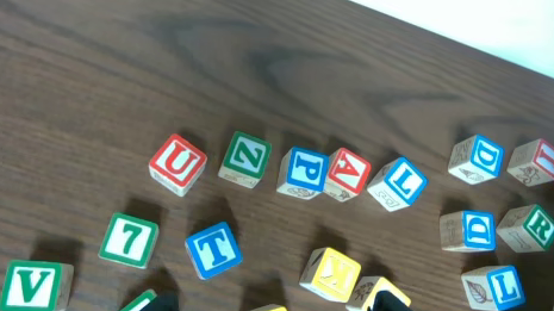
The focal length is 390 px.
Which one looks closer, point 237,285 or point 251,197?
point 237,285

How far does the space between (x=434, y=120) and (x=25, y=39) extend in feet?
1.18

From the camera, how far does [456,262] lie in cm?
33.6

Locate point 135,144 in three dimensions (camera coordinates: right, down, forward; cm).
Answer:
(-10.9, -0.8, 29.6)

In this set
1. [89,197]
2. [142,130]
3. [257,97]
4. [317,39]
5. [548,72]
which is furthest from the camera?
[548,72]

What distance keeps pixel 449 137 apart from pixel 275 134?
0.17 meters

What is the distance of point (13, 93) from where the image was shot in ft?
0.94

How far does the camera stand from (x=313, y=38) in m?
0.37

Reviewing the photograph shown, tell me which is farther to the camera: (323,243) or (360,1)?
(360,1)

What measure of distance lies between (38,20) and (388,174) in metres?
0.30

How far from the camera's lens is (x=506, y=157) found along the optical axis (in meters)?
0.39

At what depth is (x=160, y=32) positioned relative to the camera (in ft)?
1.08

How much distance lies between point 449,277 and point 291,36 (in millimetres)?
257

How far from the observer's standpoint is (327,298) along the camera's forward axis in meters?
0.30

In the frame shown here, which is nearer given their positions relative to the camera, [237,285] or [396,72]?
[237,285]

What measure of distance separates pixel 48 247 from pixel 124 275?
2.16 inches

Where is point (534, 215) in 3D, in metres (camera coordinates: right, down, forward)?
(0.225, 0.052, 0.336)

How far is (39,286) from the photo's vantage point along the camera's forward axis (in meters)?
0.23

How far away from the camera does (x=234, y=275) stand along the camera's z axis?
28.5 cm

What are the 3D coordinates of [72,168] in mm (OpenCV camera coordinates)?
(-150, 10, 279)

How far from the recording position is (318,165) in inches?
11.67

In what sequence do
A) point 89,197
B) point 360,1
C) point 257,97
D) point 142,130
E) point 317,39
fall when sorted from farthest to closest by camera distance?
point 360,1
point 317,39
point 257,97
point 142,130
point 89,197

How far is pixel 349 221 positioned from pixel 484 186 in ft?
0.48
